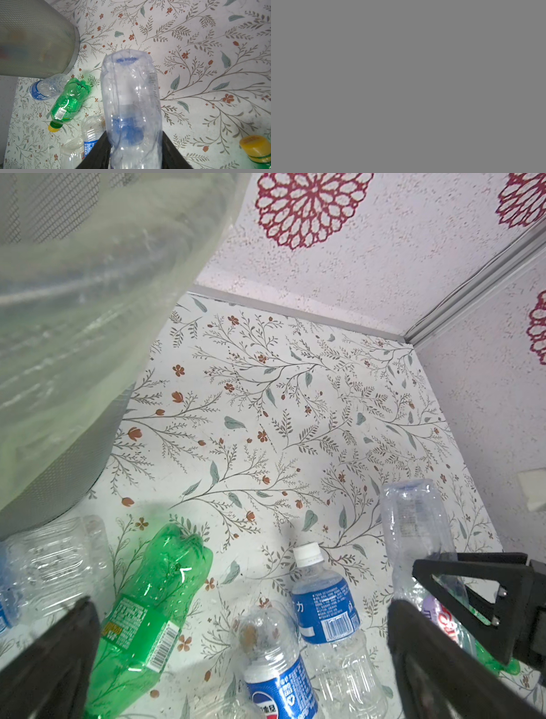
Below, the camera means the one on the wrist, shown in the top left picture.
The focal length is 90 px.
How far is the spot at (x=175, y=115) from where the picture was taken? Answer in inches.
~7.9 in
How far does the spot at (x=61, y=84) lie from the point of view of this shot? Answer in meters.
~0.296 m
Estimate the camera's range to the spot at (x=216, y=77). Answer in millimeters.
~182 mm
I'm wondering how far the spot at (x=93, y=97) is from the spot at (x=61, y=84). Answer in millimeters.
~113 mm
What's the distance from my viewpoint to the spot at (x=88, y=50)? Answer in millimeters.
~317 mm
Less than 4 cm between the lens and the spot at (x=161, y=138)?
Nope
